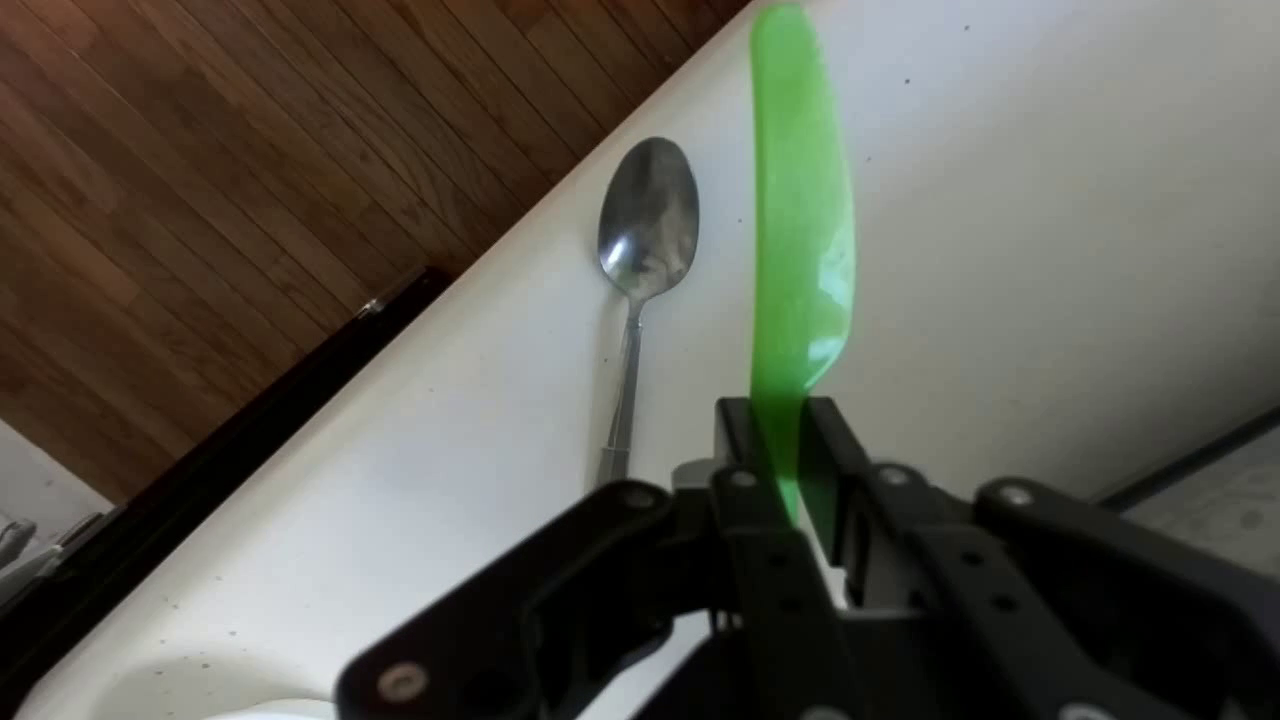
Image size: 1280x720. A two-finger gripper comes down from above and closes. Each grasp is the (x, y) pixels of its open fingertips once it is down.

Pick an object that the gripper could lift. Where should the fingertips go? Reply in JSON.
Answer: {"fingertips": [[566, 226], [727, 223]]}

